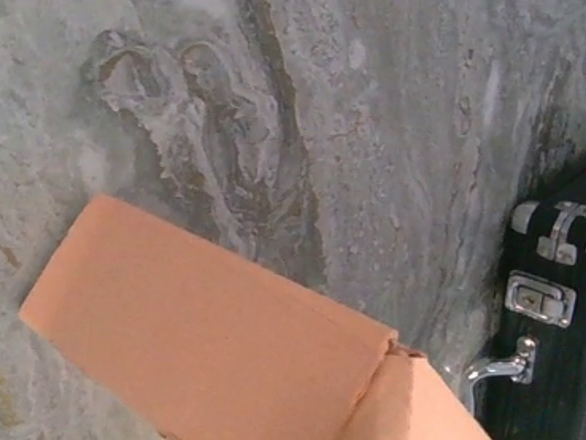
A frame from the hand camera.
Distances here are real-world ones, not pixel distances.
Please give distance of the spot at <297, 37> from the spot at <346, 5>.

27mm

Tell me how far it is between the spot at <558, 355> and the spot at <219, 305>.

308mm

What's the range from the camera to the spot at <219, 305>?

137mm

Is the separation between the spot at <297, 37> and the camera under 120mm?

no

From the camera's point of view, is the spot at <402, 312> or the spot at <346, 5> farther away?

the spot at <402, 312>

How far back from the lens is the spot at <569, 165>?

429mm

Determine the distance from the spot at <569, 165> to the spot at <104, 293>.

367mm

